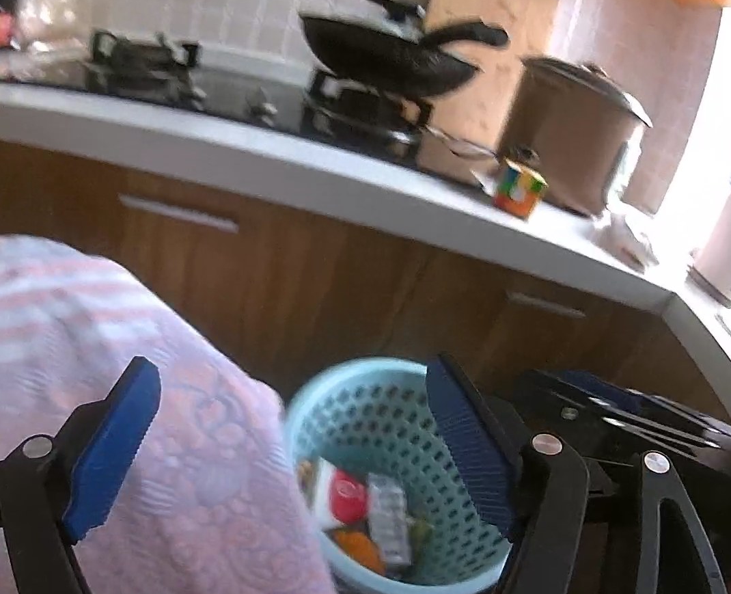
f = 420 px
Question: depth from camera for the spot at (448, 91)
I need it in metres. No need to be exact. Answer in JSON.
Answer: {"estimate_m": 0.60}

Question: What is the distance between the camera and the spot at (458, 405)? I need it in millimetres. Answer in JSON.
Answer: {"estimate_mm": 104}

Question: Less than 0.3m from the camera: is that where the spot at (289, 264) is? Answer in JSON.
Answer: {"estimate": false}

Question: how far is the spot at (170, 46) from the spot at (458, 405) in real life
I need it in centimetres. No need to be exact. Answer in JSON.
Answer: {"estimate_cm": 76}

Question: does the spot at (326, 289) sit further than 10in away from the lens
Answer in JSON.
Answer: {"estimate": true}

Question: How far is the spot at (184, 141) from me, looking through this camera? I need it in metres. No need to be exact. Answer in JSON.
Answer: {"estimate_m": 0.38}

